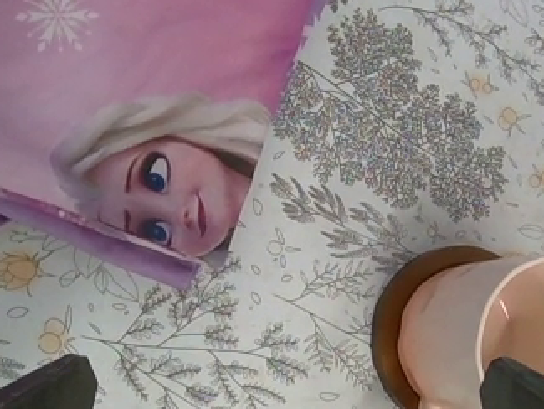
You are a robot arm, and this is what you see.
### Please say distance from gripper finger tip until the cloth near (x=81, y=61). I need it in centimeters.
21.6

